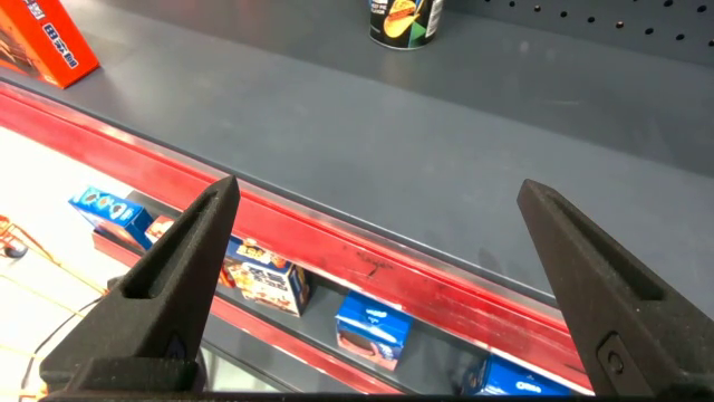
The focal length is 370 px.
Q: Compare the depth of the spot at [44, 74] and the spot at [615, 34]; which is closer to the camera?
A: the spot at [44, 74]
Q: From where this photo was taken, how far away is the spot at [144, 94]? In cm, please. Roughly is fine.
A: around 33 cm
Q: The spot at [173, 288] nearer to the lens than the spot at [245, 68]?
A: yes
Q: distance camera the grey shelf board at [446, 145]
In cm, please. Roughly is fine.
A: around 31 cm
Q: How far off is the spot at [48, 47] from whoever took this picture? In cm, please. Roughly is fine.
A: around 31 cm
Q: please estimate depth for the spot at [509, 185]
In cm, please. Roughly is fine.
A: around 29 cm
Q: Compute the norm of the vector from the grey shelf board at [446, 145] to the spot at [48, 47]. In cm, please. Roughly is fine.
A: around 35 cm
